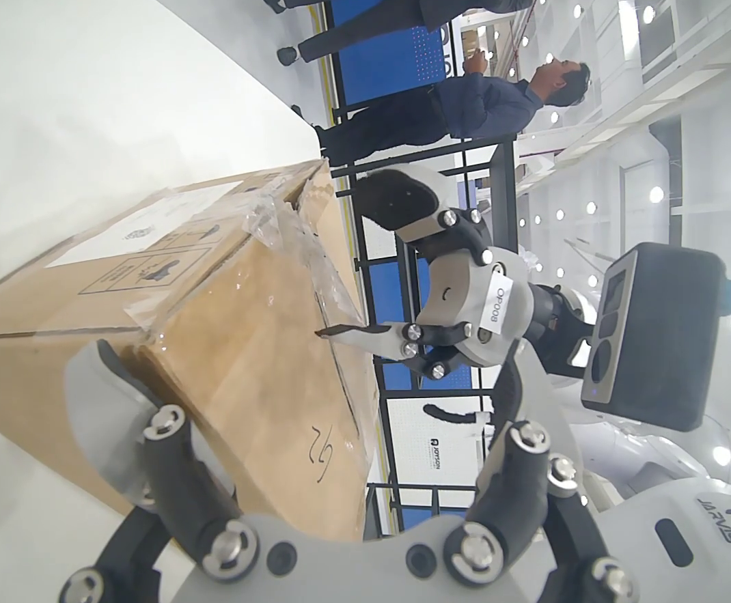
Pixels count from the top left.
> What's the z-distance of the box at [243, 330] from the camera?
5.4 inches
> Point [169, 18] is how far from the camera?
13.3 inches
> How far from the camera would you say point [604, 193] is?
198.5 inches
> At what distance from the camera does point [44, 116] appear?
8.2 inches
> what is distance between the box at [243, 330] and point [44, 116]
9.1 inches
> Has point [251, 128] got more than 12 inches of space between it and the camera? (yes/no)
yes
> What depth would a depth sensor at the camera report for point [408, 329]?
7.3 inches
> Roughly how far is point [408, 329] from point [251, 128] in the actual scene?
17.6 inches
